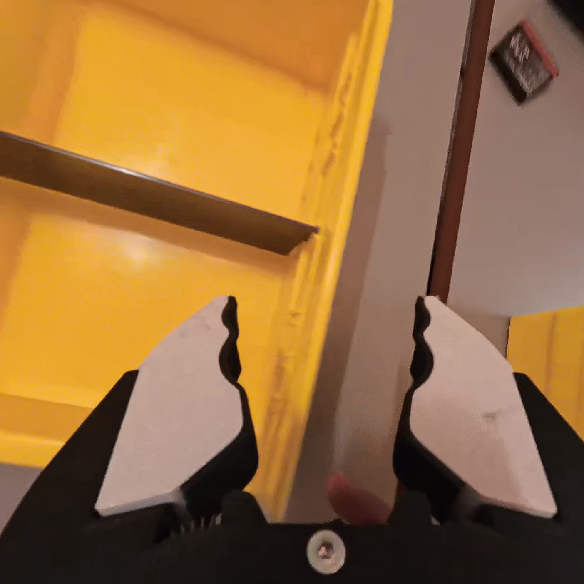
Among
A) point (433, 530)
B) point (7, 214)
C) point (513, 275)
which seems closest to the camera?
point (433, 530)

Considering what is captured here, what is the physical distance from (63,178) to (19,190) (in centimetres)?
5.3

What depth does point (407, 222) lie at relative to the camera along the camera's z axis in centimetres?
26.7

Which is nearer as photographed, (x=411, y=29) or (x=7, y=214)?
(x=7, y=214)

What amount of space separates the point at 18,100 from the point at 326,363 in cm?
25.7

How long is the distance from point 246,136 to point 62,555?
0.831ft

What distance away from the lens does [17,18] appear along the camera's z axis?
0.745ft

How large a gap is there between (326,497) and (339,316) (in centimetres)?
13.7

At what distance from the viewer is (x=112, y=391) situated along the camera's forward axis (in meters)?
0.086

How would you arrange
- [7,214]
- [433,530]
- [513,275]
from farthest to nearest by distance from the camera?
[513,275], [7,214], [433,530]

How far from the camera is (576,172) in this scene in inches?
11.66

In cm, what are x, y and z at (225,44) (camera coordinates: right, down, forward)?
(-4.3, -17.2, 25.8)

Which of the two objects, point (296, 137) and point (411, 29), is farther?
point (411, 29)

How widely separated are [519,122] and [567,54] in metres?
0.089

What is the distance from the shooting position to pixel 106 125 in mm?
248

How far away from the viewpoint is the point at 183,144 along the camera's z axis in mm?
251

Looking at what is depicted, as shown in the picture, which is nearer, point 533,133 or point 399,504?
point 399,504

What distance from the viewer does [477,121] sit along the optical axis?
290mm

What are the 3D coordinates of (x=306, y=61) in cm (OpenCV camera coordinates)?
(1.4, -15.9, 24.9)

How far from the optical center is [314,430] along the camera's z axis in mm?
244

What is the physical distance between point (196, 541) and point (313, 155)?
250 millimetres

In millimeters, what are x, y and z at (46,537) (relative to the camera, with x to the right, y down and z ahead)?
(-40, 41, 56)

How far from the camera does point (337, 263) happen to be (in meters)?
0.150
